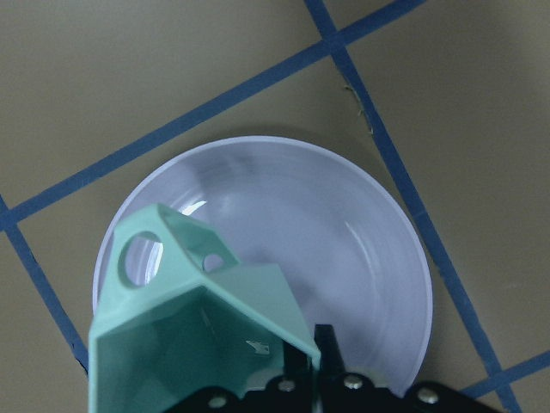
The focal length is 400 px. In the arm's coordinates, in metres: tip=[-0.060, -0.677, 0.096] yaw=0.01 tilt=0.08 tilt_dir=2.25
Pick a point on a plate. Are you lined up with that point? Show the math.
Plate: pixel (287, 202)
Where the gripper would land: (305, 290)
Error right in the image ≈ -0.010 m
Error up in the image ≈ 0.056 m
Image right, in the arm's axes = (cos(yaw), sin(yaw)) = (cos(0.01), sin(0.01)) = (1.000, 0.010)
Image up, in the arm's axes = (-sin(yaw), cos(yaw)) = (-0.010, 1.000)
Move = error right × image right + error up × image up = -0.010 × (1.000, 0.010) + 0.056 × (-0.010, 1.000) = (-0.011, 0.056) m
New position = tip + move = (-0.060, -0.677) + (-0.011, 0.056) = (-0.071, -0.621) m
Distance to move = √((-0.011)² + 0.056²) = 0.057 m
Lined up (within 0.02 m)? 0.057 ≥ 0.02, so no
